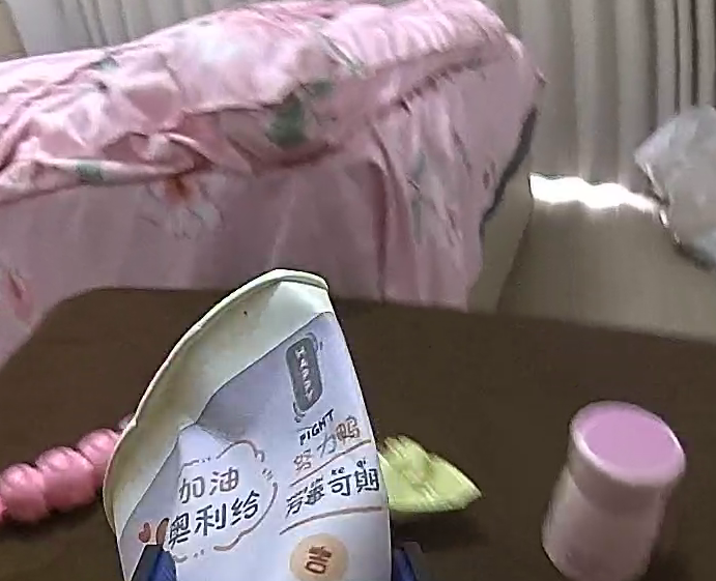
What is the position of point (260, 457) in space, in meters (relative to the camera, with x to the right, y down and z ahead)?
(-0.019, 0.033, 0.122)

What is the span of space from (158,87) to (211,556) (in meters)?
0.579

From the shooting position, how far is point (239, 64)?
0.518 m

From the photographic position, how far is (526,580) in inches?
10.17

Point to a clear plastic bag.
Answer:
(699,190)

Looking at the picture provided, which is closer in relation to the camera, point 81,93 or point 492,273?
point 81,93

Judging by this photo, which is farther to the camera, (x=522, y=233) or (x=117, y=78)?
(x=522, y=233)

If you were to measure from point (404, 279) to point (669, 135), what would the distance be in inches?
57.04

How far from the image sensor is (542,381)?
40.3cm

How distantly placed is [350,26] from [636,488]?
0.675m

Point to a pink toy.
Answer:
(63, 482)

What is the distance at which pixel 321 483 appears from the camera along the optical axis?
11.0cm

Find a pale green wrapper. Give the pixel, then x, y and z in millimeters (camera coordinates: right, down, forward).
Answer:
[423,482], at (31, 87, 286)

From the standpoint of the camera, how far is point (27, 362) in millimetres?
430

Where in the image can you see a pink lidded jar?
(616, 492)

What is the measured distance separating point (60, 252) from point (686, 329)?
1.301m

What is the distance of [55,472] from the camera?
288mm

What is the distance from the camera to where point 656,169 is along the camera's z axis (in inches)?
65.64

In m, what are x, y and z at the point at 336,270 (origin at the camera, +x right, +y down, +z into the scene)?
(-0.020, -0.018, 0.592)

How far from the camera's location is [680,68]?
1883 millimetres

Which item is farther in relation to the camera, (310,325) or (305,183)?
(305,183)

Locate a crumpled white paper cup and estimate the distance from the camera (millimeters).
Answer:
(261, 466), 120 millimeters
